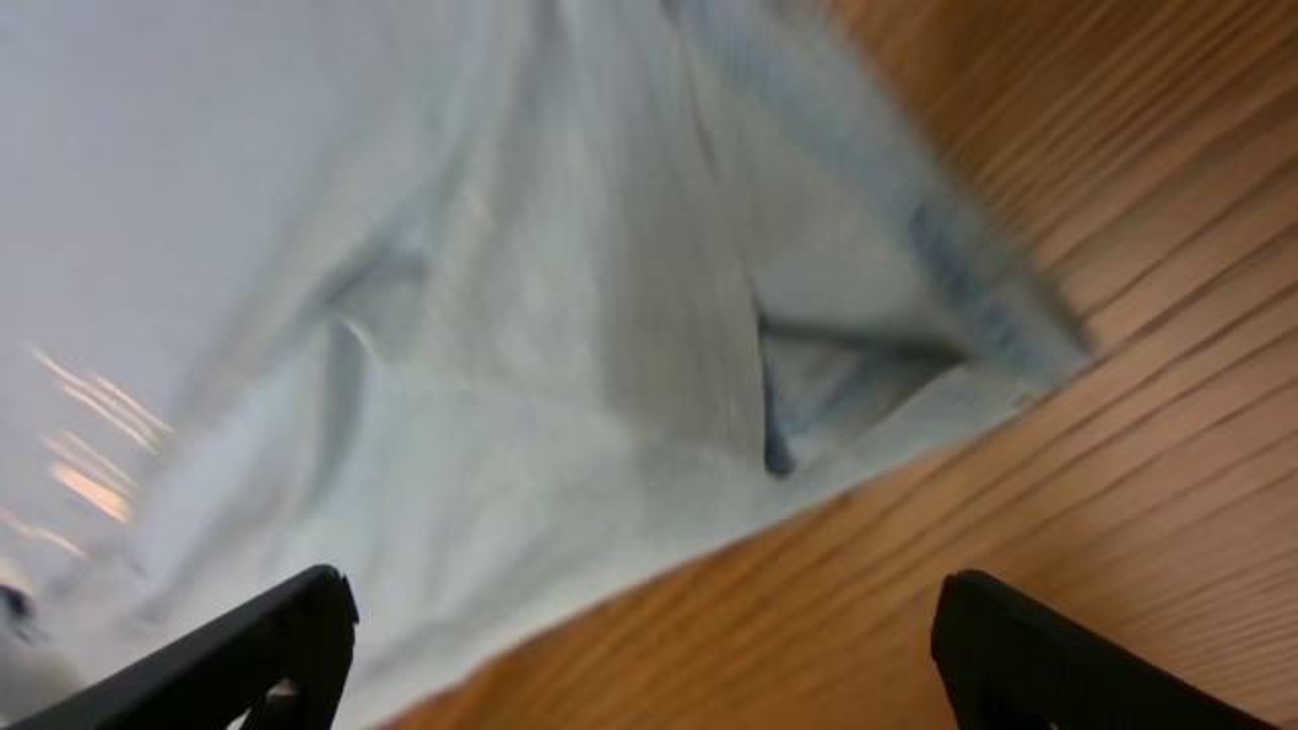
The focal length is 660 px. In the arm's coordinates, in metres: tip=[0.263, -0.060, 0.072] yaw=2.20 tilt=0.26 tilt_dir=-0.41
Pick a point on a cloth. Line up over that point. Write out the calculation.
Cloth: pixel (508, 284)
Spot straight below the gripper: (722, 322)
Error right in the image: about -0.058 m
Error up in the image: about 0.004 m
Image right, in the arm's axes = (cos(yaw), sin(yaw)) = (cos(2.20), sin(2.20)) = (-0.589, 0.808)
Image up, in the arm's axes = (-sin(yaw), cos(yaw)) = (-0.808, -0.589)
Move = error right * image right + error up * image up = -0.058 * (-0.589, 0.808) + 0.004 * (-0.808, -0.589) = (0.031, -0.049) m
New position = tip + move = (0.263, -0.060) + (0.031, -0.049) = (0.294, -0.109) m
Distance to move = sqrt(0.031^2 + (-0.049)^2) = 0.058 m
Lined up already (within 0.02 m)? 0.058 >= 0.02, so no
